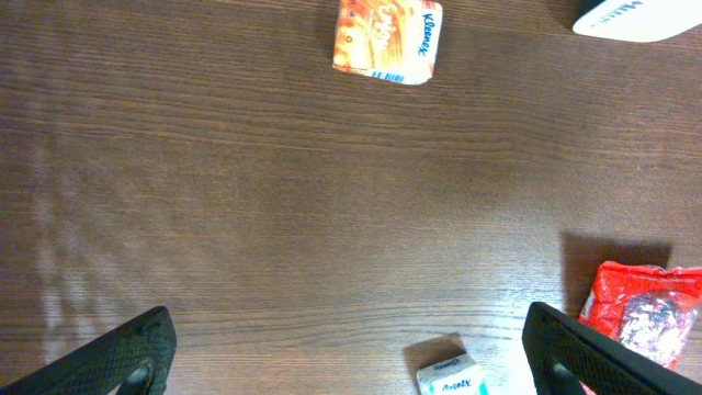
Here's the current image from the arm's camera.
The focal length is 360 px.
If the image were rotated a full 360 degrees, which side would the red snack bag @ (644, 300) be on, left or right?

right

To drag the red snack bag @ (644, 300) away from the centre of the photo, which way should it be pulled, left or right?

right

